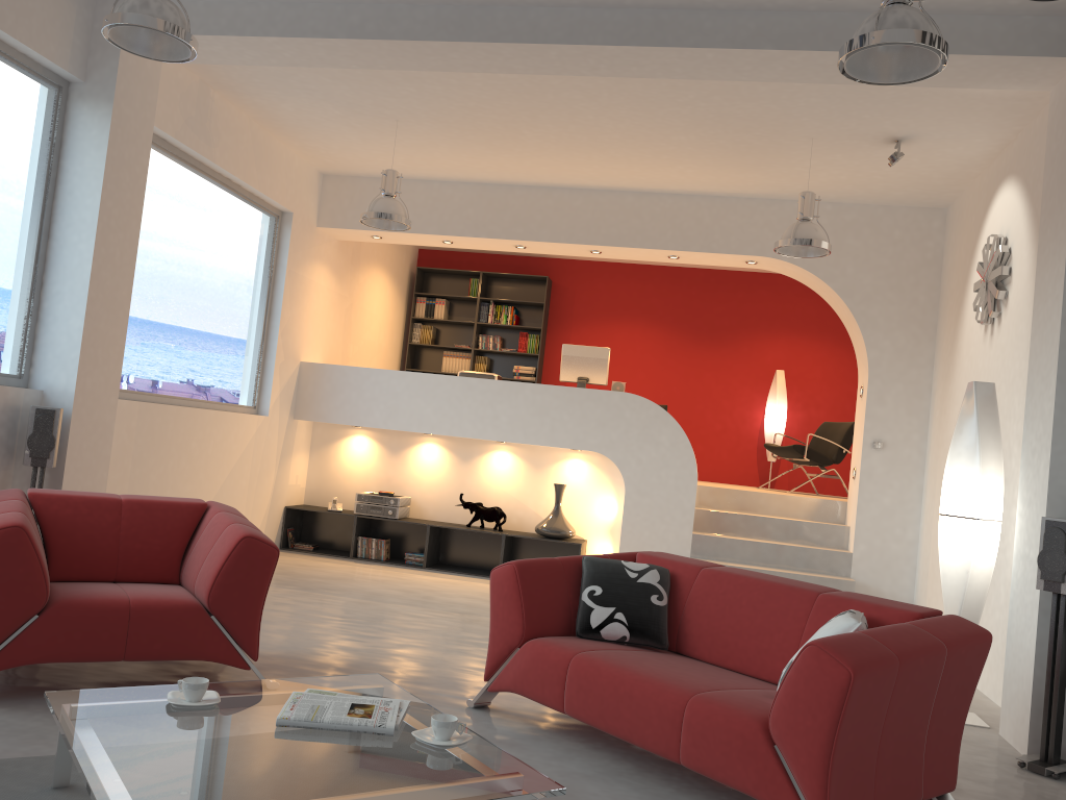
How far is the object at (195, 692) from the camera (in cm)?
280.5
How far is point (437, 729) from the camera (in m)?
2.664
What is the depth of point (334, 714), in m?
2.808
